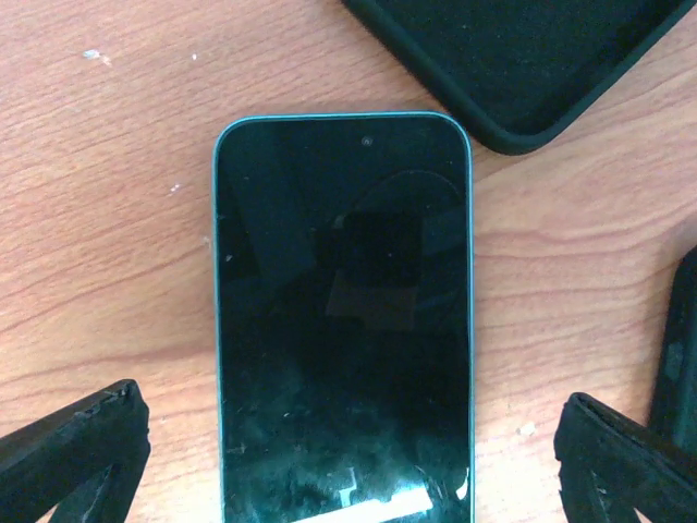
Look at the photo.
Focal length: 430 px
| nearer to lens (point (22, 436) / point (498, 168)) | point (22, 436) |
| distance point (554, 436) to point (565, 70) | 11cm |
| camera depth of point (107, 416) | 8cm |
| measured depth of point (554, 436) | 12cm |
| lens-to-point (533, 260) distance | 13cm |
